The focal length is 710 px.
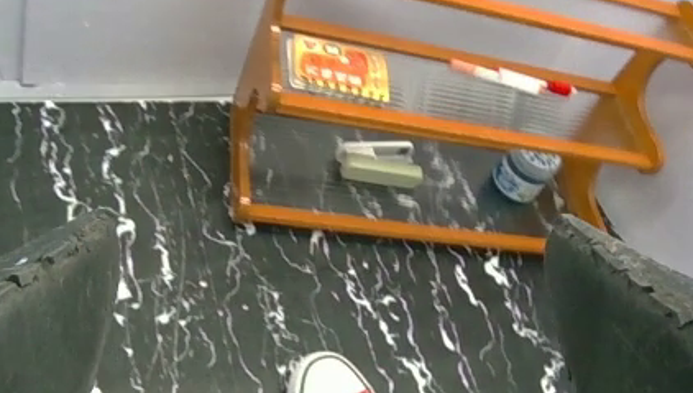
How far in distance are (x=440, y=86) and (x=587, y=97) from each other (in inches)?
8.69

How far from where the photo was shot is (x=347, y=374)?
0.680m

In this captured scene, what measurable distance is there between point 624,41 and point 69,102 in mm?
625

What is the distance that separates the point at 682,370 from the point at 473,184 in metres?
0.876

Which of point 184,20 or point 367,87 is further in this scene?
point 184,20

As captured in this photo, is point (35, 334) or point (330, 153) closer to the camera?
point (35, 334)

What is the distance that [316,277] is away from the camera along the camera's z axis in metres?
0.786

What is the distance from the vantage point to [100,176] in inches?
30.21

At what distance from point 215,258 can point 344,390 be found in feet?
0.644

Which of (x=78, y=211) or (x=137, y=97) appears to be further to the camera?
(x=137, y=97)

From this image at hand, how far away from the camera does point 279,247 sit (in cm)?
79.4

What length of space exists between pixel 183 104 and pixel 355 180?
23.3 cm

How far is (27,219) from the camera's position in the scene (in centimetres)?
71.2

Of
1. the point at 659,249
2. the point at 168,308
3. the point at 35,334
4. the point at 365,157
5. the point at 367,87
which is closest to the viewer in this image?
the point at 35,334

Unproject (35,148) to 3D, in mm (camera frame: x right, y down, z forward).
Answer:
(-336, -52, 760)

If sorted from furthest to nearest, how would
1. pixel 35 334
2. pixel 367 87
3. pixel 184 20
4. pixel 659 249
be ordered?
pixel 659 249 > pixel 184 20 > pixel 367 87 > pixel 35 334

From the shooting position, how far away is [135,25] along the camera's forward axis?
0.788 m

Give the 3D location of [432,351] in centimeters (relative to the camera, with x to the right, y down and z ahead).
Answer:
(9.3, 16.5, 78.1)

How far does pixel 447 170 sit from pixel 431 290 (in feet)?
0.647

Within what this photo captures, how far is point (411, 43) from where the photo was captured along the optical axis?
81.9 centimetres

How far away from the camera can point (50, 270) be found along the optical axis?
0.115m

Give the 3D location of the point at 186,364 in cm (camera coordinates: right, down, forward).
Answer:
(-15.0, 15.6, 67.8)

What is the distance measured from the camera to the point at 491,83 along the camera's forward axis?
2.788ft
